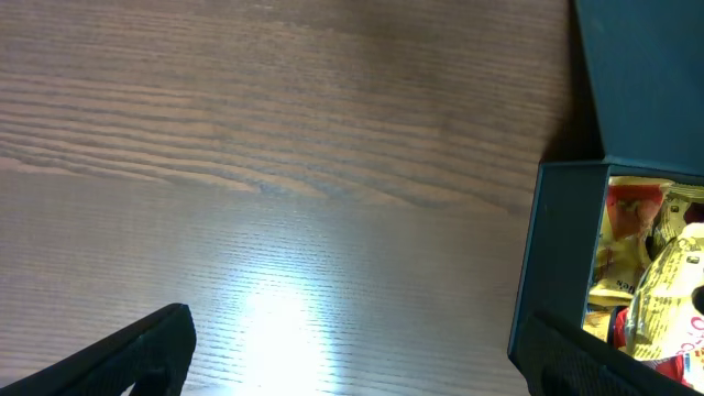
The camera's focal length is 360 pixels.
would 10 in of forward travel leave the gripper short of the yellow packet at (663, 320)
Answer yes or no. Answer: no
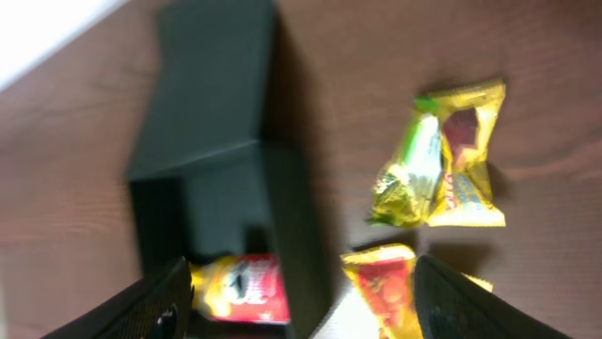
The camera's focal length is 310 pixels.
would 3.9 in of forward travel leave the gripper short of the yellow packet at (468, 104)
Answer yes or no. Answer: yes
